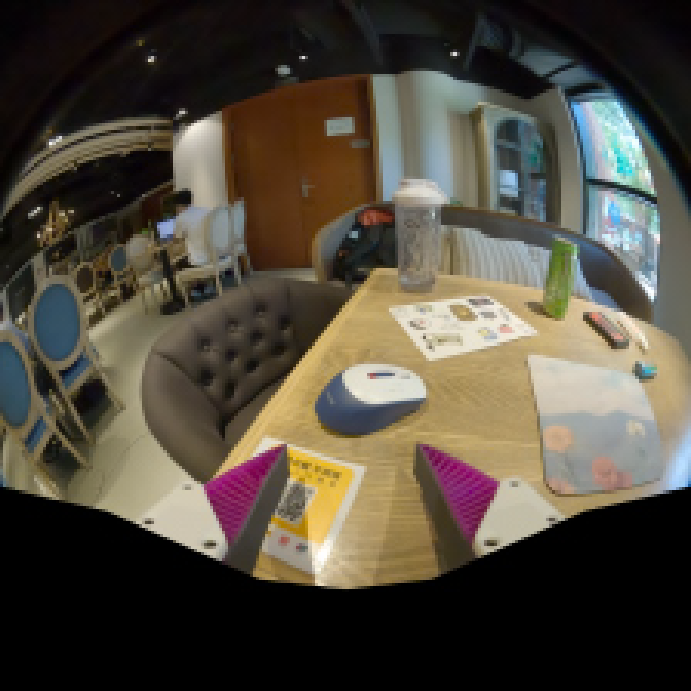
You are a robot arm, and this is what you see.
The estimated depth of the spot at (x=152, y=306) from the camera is 275 centimetres.
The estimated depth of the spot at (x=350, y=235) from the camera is 134 centimetres.
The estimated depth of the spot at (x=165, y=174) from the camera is 403 centimetres.
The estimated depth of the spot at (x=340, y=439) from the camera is 24 centimetres.
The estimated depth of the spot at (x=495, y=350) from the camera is 33 centimetres.
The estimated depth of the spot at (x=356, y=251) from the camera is 121 centimetres.
